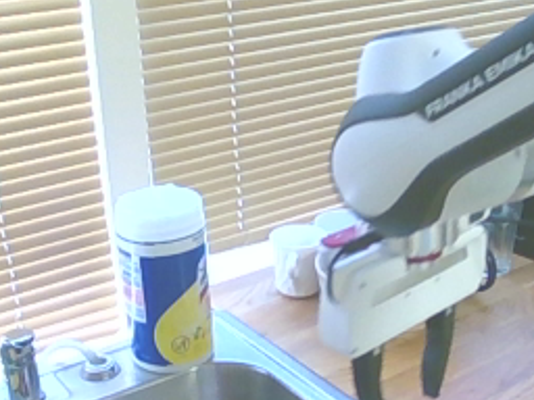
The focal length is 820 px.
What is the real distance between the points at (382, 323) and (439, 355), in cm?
11.4
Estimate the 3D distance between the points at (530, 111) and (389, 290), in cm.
26.9
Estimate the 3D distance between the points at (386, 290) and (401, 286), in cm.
2.0
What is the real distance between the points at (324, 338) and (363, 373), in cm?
6.5
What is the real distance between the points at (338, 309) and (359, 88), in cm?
18.0
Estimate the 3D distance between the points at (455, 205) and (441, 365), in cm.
28.1
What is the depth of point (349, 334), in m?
0.671
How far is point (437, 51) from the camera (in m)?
0.621
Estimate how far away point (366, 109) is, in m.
0.555
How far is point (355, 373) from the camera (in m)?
0.731
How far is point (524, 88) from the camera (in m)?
0.454
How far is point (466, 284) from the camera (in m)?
0.766
